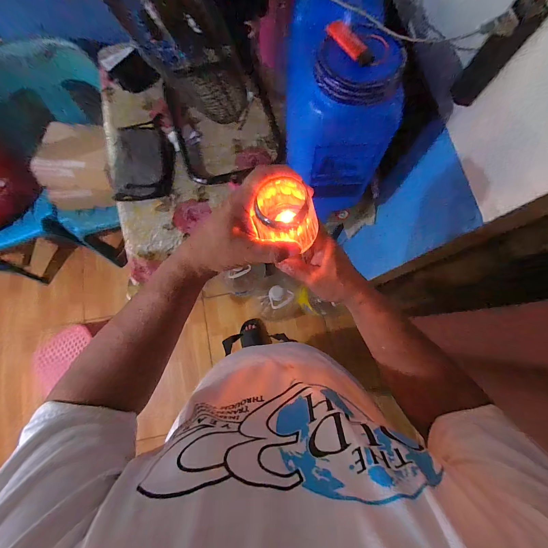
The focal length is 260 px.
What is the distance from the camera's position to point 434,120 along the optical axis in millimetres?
523

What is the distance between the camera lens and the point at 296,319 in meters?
1.43

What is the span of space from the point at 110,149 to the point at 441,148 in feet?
3.01

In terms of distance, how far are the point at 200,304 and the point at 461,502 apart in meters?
1.35

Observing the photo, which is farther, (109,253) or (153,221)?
(109,253)

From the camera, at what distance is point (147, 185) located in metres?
0.78

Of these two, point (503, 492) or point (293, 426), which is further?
point (293, 426)

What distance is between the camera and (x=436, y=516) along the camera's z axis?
170 millimetres

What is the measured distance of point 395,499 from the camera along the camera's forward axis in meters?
0.18

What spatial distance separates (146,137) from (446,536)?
1.03 metres

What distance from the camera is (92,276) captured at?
155.7 cm

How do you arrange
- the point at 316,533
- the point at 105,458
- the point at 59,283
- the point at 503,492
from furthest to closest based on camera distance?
the point at 59,283 > the point at 105,458 > the point at 503,492 > the point at 316,533

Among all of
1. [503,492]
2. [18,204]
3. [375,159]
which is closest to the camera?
[503,492]

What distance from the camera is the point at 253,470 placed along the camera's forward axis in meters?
0.21

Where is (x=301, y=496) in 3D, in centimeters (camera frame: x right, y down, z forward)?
(2.1, 16.6, 19.8)

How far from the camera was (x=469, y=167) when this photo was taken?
1.511 ft

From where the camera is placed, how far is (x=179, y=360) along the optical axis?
1.36 metres

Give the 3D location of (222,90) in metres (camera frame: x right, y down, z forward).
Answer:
(-0.165, -0.595, 0.857)

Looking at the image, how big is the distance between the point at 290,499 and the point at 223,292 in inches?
50.41

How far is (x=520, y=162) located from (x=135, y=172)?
0.88m

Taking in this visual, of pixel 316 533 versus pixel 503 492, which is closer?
pixel 316 533

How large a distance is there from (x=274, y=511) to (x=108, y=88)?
3.791ft

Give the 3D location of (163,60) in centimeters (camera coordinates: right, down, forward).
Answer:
(-33.9, -65.5, 81.3)
